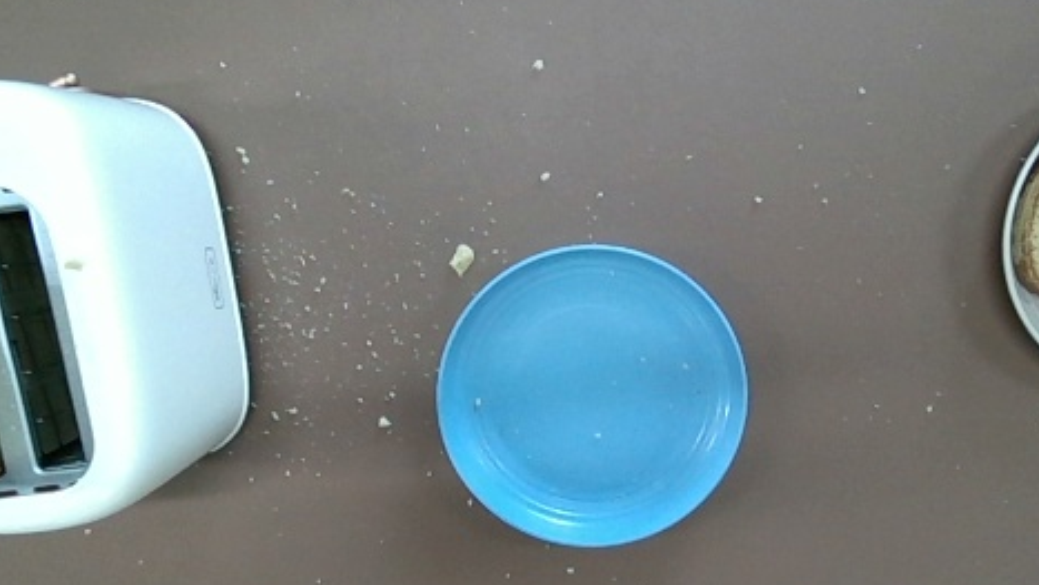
the blue plate seen at (595, 388) how wide -> 19.7 centimeters
Give an estimate of the distance between the toaster seen at (70, 203) and the blue plate seen at (595, 388). -> 32.0 centimeters
Checking: how far is the toaster seen at (70, 203) from my camera right now? -> 40.0 centimeters
